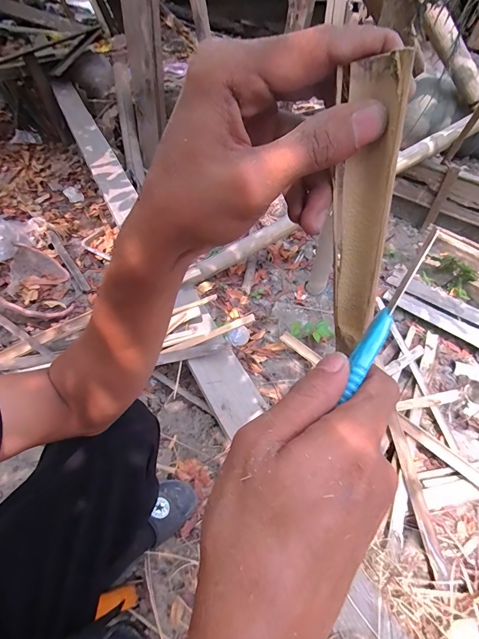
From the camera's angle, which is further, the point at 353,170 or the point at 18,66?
the point at 18,66

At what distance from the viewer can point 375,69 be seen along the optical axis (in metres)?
0.13

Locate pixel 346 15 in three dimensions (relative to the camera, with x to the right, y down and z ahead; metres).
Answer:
(0.674, -1.910, 2.087)

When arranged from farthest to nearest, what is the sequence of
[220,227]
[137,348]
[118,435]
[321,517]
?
[118,435] > [137,348] > [220,227] > [321,517]

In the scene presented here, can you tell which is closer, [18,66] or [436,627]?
[436,627]

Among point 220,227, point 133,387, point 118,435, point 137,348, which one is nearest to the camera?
point 220,227

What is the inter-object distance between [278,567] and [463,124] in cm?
147.2

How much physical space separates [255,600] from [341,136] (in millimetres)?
174

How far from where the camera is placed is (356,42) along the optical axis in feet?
0.40

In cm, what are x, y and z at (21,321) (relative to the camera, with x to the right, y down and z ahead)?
(-69.0, 0.5, 105.1)

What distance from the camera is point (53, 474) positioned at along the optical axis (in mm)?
350

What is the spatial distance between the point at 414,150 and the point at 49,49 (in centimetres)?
230.3

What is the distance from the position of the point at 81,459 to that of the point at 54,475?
3.6 centimetres

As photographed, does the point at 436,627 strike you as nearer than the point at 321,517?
No

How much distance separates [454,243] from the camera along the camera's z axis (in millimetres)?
1122

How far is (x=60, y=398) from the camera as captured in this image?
0.960 ft

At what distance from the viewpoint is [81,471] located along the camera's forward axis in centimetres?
34.5

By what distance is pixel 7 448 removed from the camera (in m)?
0.26

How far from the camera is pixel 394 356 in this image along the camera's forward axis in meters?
1.01

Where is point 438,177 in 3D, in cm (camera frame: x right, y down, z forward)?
(75.1, -53.5, 125.4)

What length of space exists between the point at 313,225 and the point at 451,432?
93.2 centimetres

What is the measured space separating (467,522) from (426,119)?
1.35m

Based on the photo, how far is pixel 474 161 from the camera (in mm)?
1365
